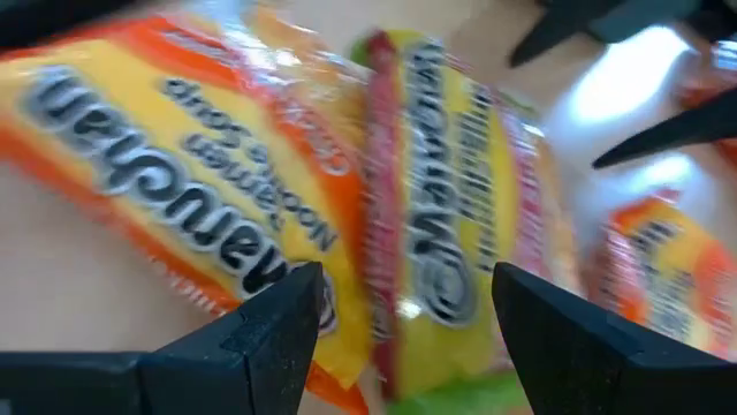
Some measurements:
the spot at pixel (x=222, y=340) range from camera: 6.2 cm.
farther target (the spot at pixel (x=253, y=376), the spot at pixel (x=647, y=200)): The spot at pixel (x=647, y=200).
estimated depth of the spot at pixel (x=643, y=185): 25.4 cm.
the spot at pixel (x=628, y=214) camera depth: 19.6 cm.
the spot at pixel (x=492, y=355) depth from viewpoint: 11.3 cm.
